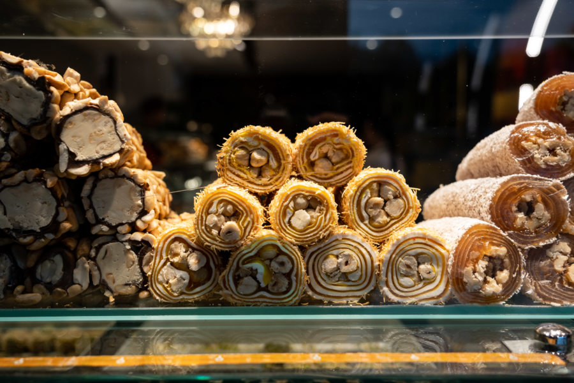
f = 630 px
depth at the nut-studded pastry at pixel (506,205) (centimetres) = 42.5
